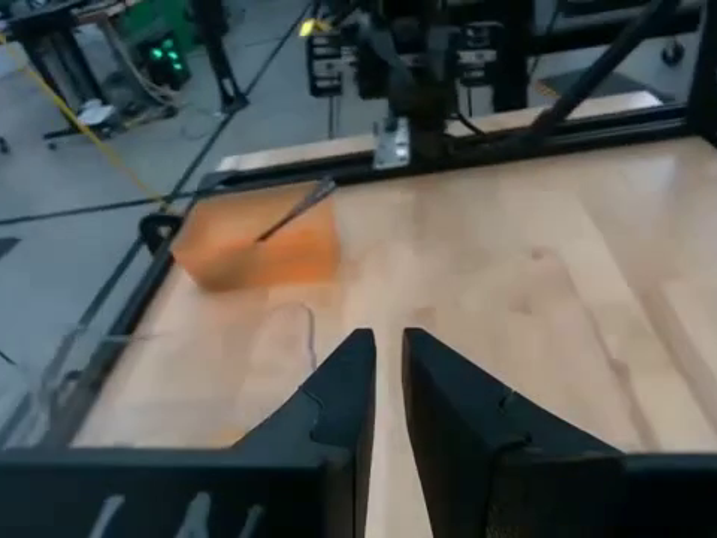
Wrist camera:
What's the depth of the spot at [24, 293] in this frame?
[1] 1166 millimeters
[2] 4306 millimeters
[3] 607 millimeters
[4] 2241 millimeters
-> [4] 2241 millimeters
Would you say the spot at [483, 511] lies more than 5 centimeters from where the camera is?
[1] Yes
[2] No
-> [1] Yes
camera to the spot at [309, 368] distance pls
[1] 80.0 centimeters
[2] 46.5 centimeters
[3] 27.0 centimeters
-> [2] 46.5 centimeters
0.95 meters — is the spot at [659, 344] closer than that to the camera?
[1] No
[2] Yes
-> [2] Yes
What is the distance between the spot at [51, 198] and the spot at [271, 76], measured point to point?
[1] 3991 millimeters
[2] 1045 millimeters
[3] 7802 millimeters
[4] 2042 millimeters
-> [4] 2042 millimeters
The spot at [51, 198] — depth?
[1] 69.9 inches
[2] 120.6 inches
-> [2] 120.6 inches
